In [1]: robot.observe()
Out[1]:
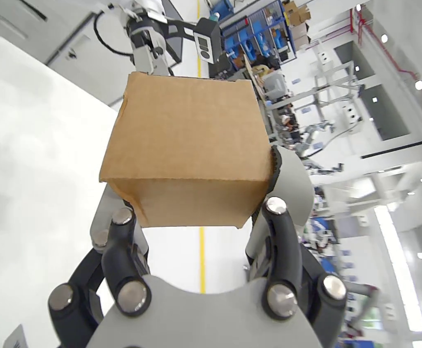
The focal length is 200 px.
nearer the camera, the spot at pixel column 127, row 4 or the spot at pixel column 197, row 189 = spot at pixel column 197, row 189
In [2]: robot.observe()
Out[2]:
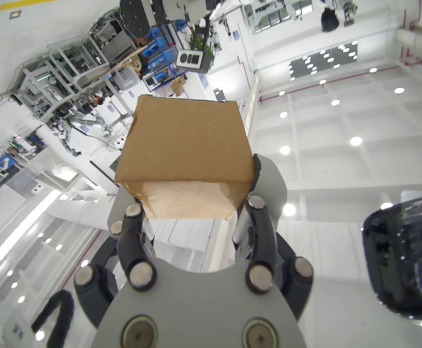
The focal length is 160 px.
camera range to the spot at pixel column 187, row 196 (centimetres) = 10.1
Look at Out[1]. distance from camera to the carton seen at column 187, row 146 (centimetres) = 9.6
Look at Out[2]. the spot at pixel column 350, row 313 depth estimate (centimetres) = 241.0
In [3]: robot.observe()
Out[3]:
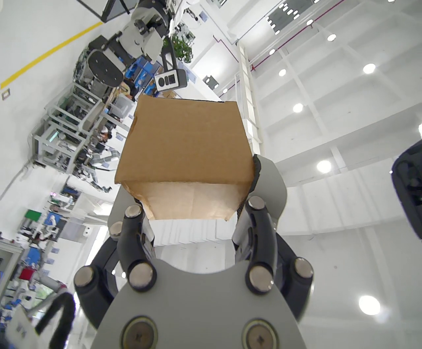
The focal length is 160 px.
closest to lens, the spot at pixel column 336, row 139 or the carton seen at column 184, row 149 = carton seen at column 184, row 149
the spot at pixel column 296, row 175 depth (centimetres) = 403.3
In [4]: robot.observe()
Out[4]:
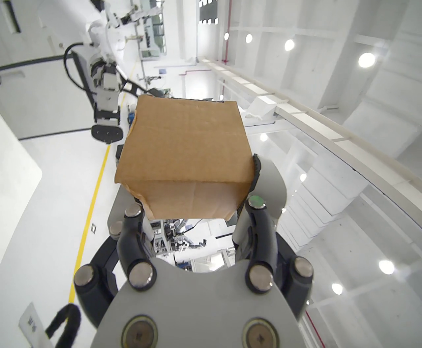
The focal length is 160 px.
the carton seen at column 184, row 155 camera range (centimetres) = 9.6
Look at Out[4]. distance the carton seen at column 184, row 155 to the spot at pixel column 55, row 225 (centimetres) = 211.1
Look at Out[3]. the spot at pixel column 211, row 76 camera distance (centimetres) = 679.8
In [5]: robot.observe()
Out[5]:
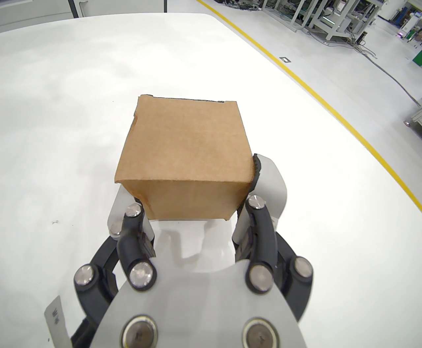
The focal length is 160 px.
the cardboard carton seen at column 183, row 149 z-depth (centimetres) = 10.0
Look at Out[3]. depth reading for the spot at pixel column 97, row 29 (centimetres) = 259.1
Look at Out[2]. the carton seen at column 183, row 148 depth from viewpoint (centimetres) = 9.9
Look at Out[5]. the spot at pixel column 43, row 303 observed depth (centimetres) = 11.4
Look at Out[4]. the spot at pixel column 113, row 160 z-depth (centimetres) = 335.2
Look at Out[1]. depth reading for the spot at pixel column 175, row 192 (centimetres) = 9.6
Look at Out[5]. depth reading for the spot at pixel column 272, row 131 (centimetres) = 25.6
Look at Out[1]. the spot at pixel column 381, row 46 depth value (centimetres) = 451.3
